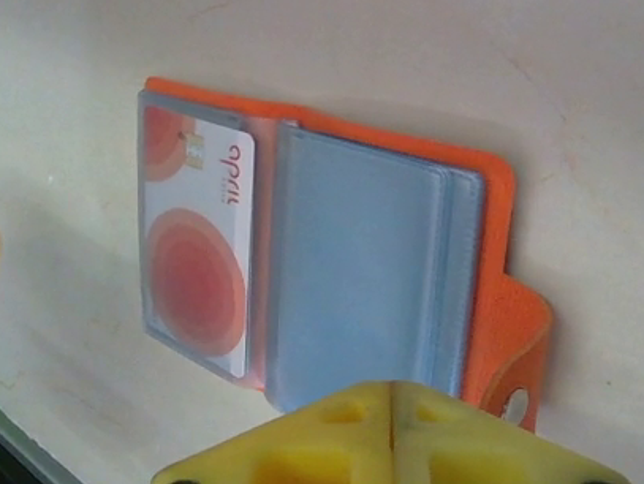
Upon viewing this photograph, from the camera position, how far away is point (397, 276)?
0.17 meters

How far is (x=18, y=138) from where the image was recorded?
0.30 metres

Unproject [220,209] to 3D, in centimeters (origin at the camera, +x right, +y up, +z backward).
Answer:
(-3.3, 1.1, -20.7)

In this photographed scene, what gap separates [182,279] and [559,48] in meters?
0.15

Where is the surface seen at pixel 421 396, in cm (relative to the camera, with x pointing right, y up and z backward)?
(1.4, -2.1, -8.6)

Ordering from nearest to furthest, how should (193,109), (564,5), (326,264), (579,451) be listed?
1. (564,5)
2. (579,451)
3. (326,264)
4. (193,109)

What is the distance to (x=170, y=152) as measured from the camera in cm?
21.7

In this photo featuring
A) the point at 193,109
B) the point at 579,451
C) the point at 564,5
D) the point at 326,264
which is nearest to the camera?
the point at 564,5

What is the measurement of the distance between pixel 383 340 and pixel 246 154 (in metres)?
0.07

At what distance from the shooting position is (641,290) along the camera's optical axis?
13.7 centimetres

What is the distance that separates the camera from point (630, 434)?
148 millimetres

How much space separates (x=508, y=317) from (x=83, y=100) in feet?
0.64

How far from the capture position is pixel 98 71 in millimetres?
248

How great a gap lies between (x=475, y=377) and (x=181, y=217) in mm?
116

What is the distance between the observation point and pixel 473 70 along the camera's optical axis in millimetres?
149

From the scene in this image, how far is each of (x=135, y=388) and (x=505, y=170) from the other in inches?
8.16

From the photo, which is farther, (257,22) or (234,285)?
(234,285)

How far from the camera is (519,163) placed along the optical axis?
14.8 centimetres

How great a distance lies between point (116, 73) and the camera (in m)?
0.24

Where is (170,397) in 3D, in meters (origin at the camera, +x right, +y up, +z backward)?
(-0.063, -0.065, -0.274)

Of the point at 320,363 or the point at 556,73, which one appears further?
the point at 320,363

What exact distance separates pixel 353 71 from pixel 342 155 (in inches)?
0.96

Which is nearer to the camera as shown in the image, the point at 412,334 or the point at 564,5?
the point at 564,5
